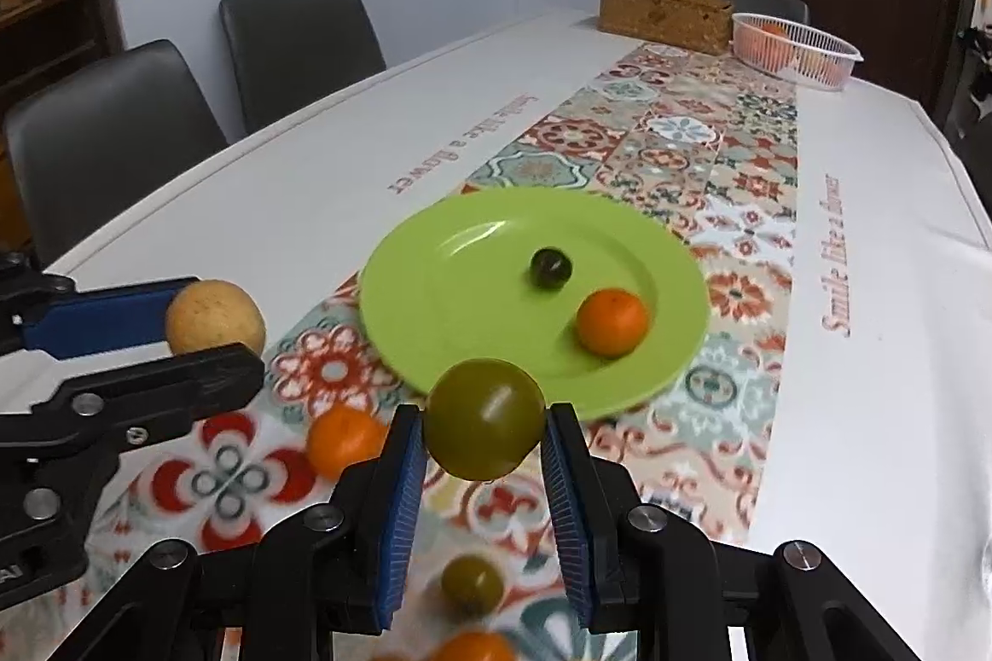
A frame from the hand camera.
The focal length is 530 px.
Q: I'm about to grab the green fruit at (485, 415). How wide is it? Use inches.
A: About 1 in.
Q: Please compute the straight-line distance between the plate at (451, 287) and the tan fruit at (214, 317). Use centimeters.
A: 23 cm
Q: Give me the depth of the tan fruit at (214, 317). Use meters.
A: Approximately 0.12 m.
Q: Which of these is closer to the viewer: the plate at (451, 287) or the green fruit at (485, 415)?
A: It's the green fruit.
